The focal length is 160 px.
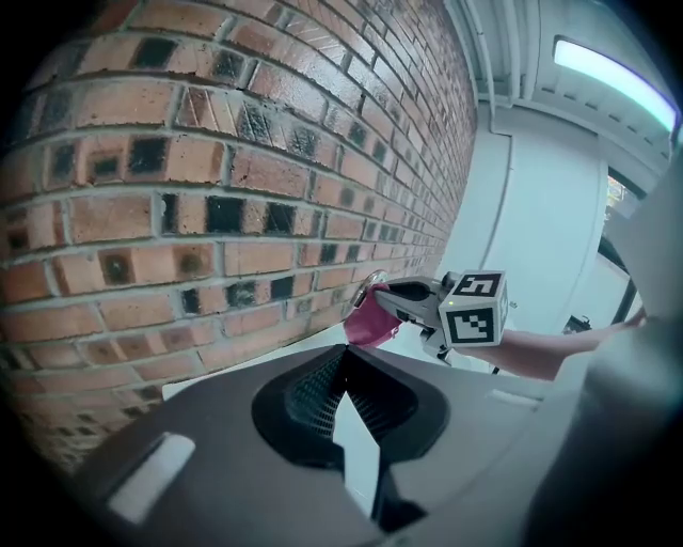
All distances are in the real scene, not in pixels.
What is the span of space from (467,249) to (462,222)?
0.826 ft

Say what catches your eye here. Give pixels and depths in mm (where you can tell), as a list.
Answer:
- faucet (370, 281)
- cloth (370, 322): 266 mm

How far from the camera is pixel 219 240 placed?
0.567 ft

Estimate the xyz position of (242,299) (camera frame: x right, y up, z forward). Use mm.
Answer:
(-159, -45, 230)

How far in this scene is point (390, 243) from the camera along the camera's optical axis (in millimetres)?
500

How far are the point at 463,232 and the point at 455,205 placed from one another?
0.36m

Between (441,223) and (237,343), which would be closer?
(237,343)

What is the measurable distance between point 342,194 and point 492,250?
1.54 metres

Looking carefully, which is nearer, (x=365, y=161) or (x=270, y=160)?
(x=270, y=160)

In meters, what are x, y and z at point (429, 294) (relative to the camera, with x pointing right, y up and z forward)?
(0.130, -0.034, 0.224)

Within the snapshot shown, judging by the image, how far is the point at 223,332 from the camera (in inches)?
8.78

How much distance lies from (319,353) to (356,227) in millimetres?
302

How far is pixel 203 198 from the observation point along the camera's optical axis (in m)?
0.14

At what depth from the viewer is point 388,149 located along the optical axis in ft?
1.02

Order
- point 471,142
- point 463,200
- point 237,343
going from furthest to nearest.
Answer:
point 463,200, point 471,142, point 237,343

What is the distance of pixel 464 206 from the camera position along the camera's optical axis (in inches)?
47.97

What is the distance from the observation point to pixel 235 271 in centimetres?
20.4

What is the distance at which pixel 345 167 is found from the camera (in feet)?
0.85
